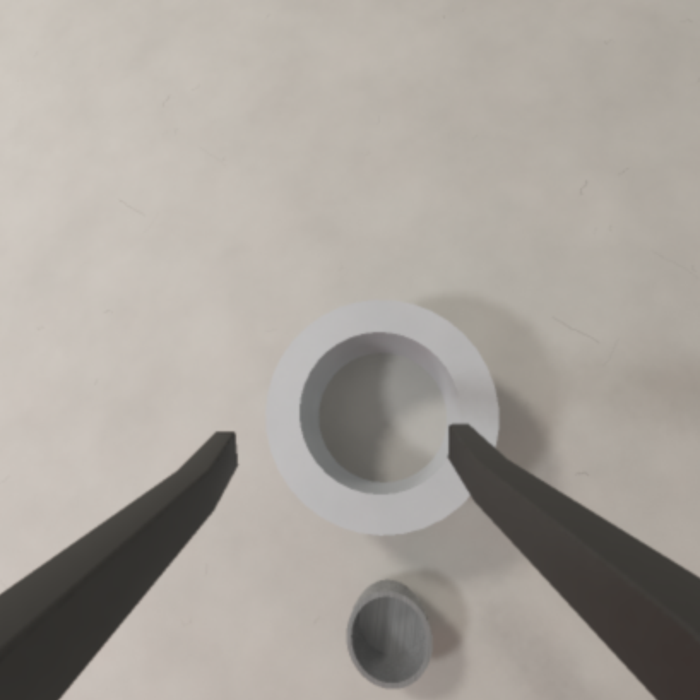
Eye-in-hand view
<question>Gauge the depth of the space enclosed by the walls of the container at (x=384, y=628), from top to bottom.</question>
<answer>around 2.0 cm</answer>
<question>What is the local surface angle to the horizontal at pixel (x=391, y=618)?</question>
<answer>around 0 degrees</answer>
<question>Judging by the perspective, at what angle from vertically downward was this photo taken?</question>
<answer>around 15 degrees</answer>
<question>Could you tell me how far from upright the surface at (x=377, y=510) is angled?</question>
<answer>around 90 degrees</answer>
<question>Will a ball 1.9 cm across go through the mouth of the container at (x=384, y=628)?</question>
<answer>yep</answer>
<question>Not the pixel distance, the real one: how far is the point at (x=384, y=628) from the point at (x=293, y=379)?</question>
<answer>around 14.0 cm</answer>
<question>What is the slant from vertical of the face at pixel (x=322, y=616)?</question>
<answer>around 90 degrees</answer>
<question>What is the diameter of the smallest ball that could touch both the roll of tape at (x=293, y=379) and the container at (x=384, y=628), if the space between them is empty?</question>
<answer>around 3.1 cm</answer>
